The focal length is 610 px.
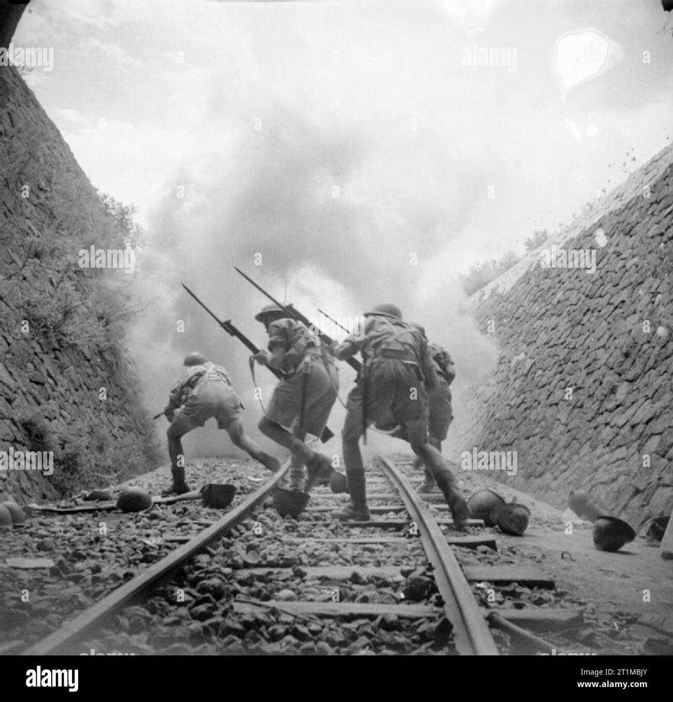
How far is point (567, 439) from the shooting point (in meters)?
6.41

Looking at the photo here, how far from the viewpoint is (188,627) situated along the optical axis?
8.60 feet

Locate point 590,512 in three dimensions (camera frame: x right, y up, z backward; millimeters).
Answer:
(2165, -1372, -5223)

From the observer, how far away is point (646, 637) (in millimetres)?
2842

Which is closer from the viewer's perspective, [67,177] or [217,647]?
[217,647]

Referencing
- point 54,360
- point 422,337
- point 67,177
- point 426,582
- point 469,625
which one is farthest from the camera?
point 67,177

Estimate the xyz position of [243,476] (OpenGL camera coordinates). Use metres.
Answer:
(-0.96, -1.29, -6.31)

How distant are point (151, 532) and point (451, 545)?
201cm

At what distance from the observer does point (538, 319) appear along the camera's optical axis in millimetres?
8250

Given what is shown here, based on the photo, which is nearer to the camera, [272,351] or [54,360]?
[272,351]

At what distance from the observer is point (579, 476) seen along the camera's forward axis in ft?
19.5

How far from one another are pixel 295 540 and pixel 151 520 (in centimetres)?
128

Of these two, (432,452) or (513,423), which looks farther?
(513,423)

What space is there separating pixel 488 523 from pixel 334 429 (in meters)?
2.43

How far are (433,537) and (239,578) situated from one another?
1198 mm

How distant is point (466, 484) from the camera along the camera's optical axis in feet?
20.4

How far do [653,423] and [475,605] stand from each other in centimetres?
371

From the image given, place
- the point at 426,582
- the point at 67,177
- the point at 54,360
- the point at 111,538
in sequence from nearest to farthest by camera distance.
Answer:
the point at 426,582 → the point at 111,538 → the point at 54,360 → the point at 67,177

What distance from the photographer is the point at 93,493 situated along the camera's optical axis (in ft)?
17.7

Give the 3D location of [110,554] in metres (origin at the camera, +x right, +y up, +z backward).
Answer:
(-1.34, -1.21, -3.64)

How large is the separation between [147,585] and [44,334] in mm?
4597

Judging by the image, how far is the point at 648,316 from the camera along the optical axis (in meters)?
6.65

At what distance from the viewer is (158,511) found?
15.8 feet
